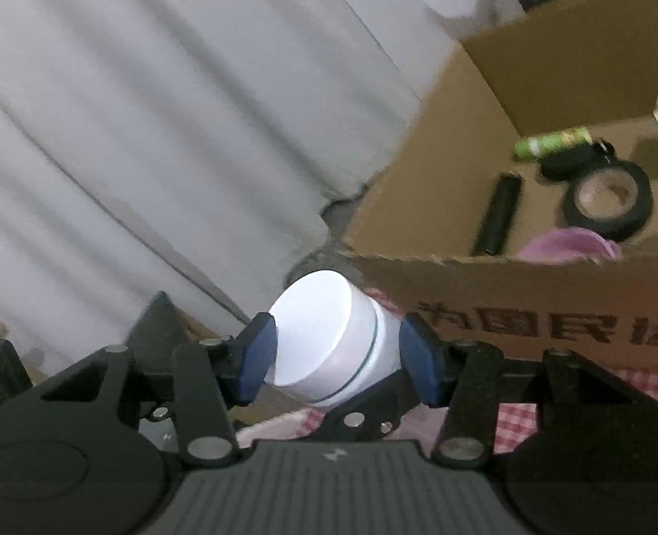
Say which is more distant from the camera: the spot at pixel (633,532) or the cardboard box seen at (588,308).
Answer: cardboard box seen at (588,308)
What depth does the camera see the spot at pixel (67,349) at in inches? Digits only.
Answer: 36.9
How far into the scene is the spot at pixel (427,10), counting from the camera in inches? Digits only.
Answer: 48.5
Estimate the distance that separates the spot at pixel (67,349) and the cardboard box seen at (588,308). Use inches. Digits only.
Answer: 44.3
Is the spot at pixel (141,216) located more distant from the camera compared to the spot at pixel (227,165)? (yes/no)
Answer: no
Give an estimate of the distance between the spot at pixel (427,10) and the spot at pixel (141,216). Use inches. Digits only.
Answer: 44.4
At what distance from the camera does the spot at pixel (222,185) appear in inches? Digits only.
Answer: 46.1
